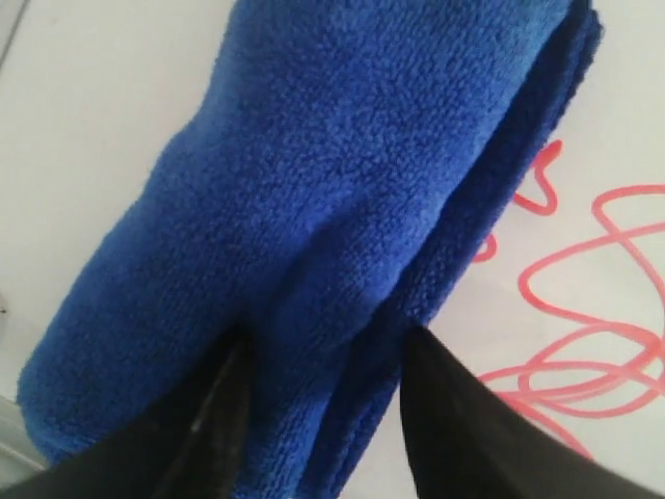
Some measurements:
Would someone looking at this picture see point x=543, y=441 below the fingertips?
Yes
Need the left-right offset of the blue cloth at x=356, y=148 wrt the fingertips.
Right 0.006 m
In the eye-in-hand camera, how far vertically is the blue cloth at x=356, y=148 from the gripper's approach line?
Up 0.051 m
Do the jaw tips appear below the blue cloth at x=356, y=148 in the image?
Yes
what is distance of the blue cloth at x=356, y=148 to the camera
About 0.102 m
